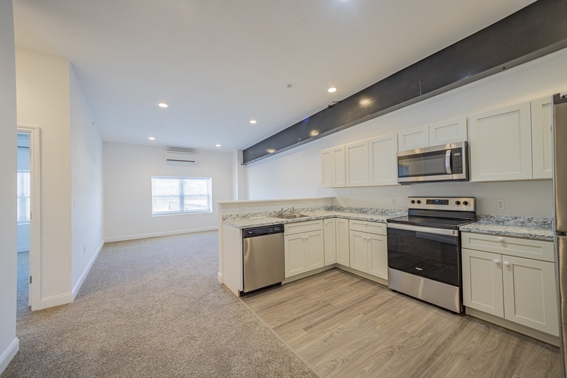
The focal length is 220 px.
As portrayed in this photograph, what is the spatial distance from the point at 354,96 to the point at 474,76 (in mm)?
1533

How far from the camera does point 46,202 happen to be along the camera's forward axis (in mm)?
2543

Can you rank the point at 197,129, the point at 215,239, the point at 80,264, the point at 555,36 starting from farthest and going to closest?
1. the point at 215,239
2. the point at 197,129
3. the point at 80,264
4. the point at 555,36

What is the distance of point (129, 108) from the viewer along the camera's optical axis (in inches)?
155

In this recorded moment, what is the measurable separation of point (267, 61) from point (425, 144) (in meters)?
2.14

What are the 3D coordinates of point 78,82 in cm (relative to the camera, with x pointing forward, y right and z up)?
(304, -279, 146)

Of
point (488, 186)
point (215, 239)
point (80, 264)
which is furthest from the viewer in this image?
point (215, 239)

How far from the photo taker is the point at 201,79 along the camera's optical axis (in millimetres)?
3021

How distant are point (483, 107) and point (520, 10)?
848 millimetres

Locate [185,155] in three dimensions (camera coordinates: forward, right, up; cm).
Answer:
(723, -317, 108)

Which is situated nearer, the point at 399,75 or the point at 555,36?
the point at 555,36

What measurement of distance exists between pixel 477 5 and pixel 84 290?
536cm

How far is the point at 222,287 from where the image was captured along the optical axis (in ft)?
10.2

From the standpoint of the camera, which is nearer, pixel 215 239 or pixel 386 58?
pixel 386 58

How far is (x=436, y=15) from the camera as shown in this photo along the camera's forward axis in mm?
1968

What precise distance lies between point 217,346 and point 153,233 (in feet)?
19.6

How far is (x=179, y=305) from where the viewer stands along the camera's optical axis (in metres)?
2.64

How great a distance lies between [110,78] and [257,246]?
2966 millimetres

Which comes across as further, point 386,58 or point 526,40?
point 386,58

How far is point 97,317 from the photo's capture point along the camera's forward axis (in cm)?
239

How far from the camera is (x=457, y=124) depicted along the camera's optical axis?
2434 mm

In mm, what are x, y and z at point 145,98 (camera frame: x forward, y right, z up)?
(3545, -2199, 1445)

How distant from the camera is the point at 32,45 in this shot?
2359mm
